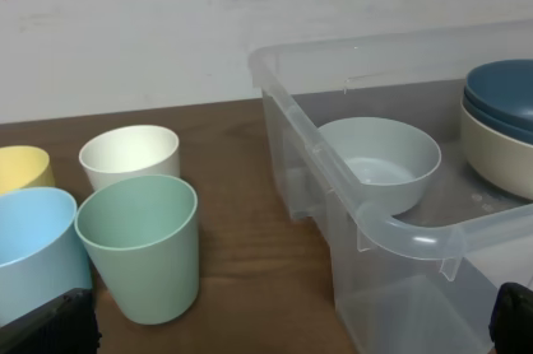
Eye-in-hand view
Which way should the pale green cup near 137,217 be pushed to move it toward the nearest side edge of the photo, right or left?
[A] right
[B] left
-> [B] left
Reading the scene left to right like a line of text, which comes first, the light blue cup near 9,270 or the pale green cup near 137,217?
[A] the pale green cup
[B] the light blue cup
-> [B] the light blue cup
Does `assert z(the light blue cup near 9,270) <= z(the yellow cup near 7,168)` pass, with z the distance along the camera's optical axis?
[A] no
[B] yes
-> [B] yes
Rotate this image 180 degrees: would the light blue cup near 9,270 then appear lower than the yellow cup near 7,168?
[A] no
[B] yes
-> [A] no
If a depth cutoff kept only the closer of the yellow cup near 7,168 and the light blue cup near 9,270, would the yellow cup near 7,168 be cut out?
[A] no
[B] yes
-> [B] yes
